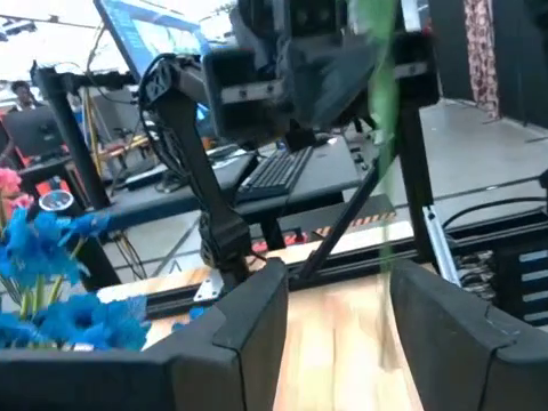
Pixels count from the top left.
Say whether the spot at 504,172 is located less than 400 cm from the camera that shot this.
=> yes
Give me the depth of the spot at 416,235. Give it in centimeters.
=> 62.6 cm
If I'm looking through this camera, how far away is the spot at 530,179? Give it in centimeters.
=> 279.3 cm
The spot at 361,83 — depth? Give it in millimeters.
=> 224 mm
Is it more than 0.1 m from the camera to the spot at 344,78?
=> yes
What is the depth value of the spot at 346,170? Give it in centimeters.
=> 105.5 cm
